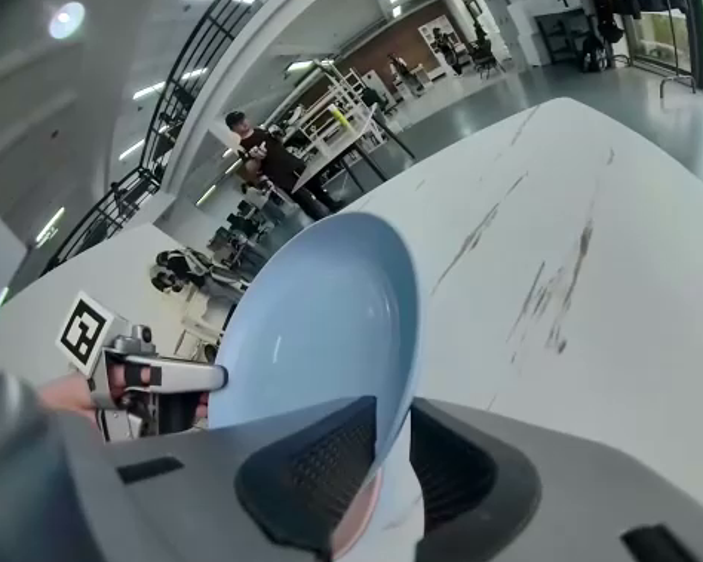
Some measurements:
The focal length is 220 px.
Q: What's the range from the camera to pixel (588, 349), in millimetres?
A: 98
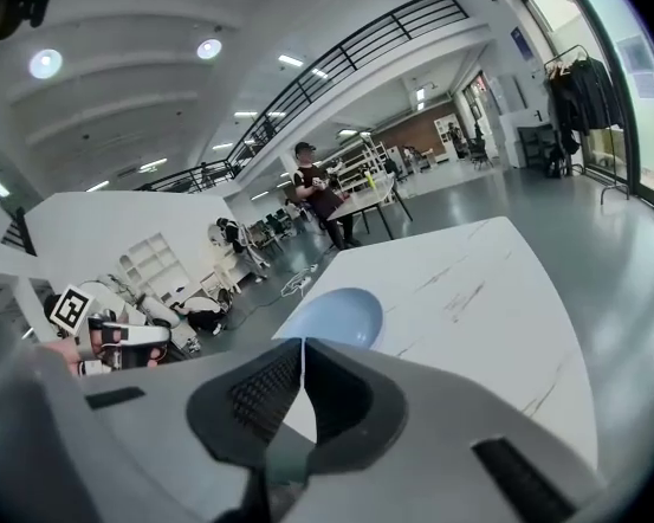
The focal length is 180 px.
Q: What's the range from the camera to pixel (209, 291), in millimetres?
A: 2981
